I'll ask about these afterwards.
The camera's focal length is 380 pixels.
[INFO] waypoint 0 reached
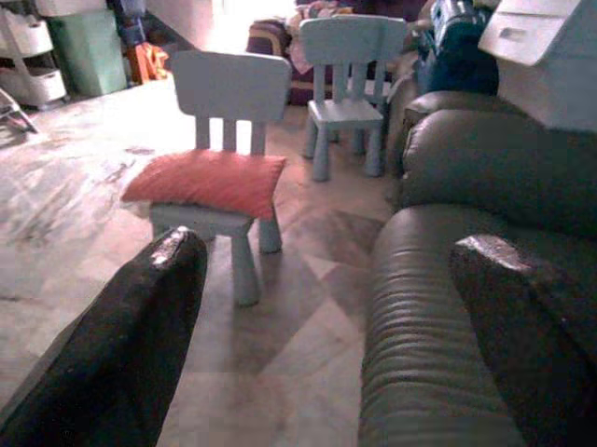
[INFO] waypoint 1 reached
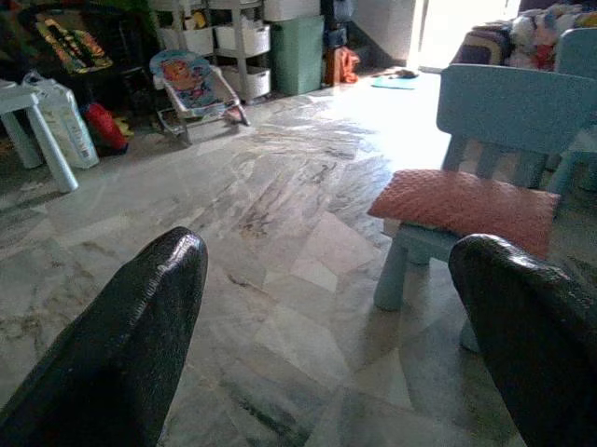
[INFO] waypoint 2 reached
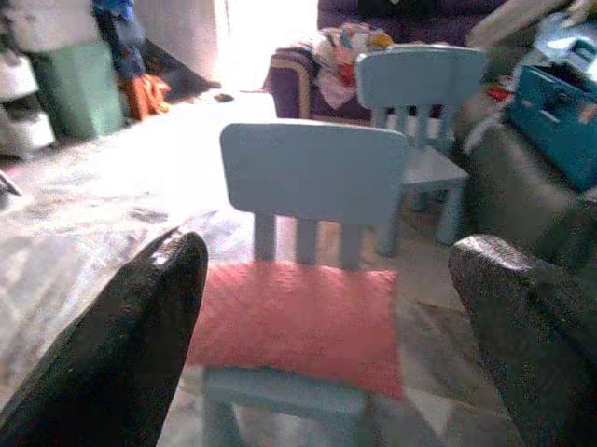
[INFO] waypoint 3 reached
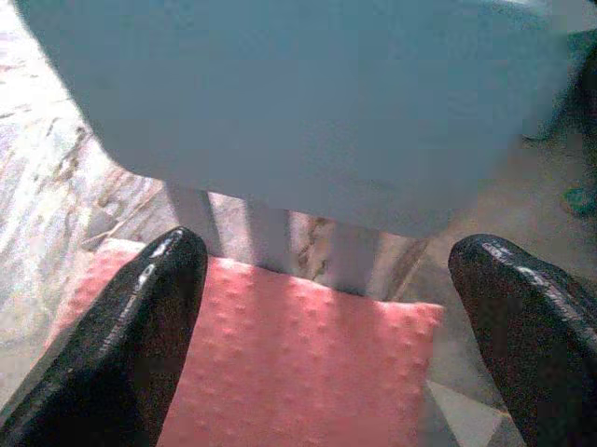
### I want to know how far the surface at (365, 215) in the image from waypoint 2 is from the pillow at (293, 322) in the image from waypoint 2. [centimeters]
~24.0 centimetres.

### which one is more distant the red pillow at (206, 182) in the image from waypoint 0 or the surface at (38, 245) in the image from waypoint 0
The surface at (38, 245) in the image from waypoint 0.

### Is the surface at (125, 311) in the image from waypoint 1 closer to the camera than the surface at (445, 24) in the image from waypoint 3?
Yes.

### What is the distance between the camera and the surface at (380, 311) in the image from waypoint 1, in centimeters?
~113.2 centimetres.

